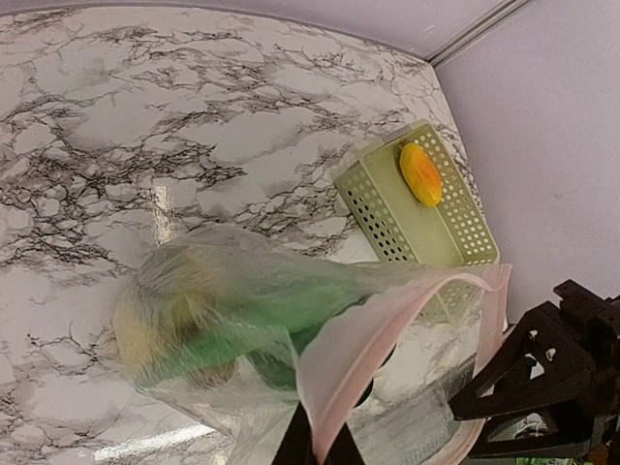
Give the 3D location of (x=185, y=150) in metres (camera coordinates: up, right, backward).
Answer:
(0.114, -0.168, -0.387)

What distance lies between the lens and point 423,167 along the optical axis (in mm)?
534

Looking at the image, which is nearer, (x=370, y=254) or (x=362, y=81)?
(x=370, y=254)

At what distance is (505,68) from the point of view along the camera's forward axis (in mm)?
616

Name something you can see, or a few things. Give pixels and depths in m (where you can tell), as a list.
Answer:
- table [145,145]: 0.362 m
- bag [242,320]

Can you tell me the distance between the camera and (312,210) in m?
0.463

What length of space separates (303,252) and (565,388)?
35.7cm

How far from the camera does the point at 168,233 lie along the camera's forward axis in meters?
0.357

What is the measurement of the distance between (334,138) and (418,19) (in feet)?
1.313

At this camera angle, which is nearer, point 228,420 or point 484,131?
point 228,420

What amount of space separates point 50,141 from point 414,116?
652 millimetres

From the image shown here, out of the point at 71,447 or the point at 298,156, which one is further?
the point at 298,156

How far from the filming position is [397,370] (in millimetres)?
479

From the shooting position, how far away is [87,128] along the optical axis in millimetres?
325

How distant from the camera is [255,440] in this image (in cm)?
34.8

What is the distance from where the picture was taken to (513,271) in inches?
26.76

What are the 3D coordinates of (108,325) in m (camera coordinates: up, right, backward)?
(-0.095, -0.227, -0.300)

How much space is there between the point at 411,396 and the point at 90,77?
683mm
